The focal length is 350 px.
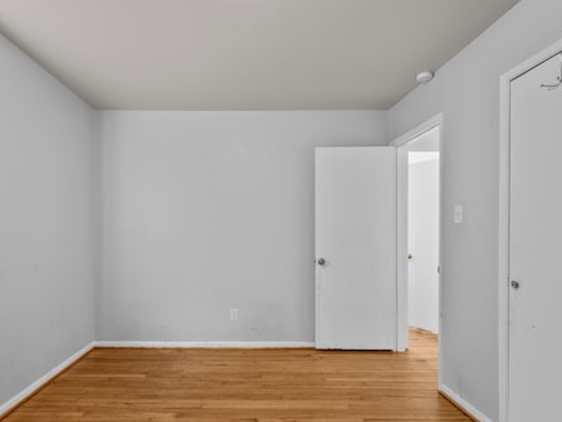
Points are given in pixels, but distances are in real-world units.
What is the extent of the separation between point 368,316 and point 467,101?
6.86 ft

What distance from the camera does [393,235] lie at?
11.8ft

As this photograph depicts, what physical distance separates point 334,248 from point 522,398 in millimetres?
1887

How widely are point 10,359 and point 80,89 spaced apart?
231 centimetres

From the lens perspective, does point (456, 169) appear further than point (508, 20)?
Yes

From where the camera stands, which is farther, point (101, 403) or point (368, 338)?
point (368, 338)

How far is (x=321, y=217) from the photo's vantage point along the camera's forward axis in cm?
359

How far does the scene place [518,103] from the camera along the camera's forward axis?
2119mm

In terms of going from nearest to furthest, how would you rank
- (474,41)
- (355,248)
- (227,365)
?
(474,41)
(227,365)
(355,248)

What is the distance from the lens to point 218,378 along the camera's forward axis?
2.75 metres

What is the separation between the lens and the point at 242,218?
3.65 m

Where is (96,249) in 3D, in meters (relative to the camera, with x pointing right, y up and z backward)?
(-1.97, -0.41, -3.45)

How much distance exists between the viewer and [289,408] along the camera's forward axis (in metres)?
2.32

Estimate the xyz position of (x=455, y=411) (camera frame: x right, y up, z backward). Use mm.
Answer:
(1175, -1373, -2446)

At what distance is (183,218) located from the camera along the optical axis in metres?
3.58

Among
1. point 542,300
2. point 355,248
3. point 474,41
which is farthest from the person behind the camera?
point 355,248

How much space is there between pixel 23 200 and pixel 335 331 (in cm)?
298

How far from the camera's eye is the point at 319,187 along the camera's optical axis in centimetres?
361

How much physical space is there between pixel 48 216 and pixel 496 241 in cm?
321

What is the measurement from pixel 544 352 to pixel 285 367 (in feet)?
6.18

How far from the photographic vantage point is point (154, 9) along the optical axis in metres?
1.98

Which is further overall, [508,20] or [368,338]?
[368,338]

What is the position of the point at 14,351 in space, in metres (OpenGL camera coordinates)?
(-1.84, -0.97, -2.14)
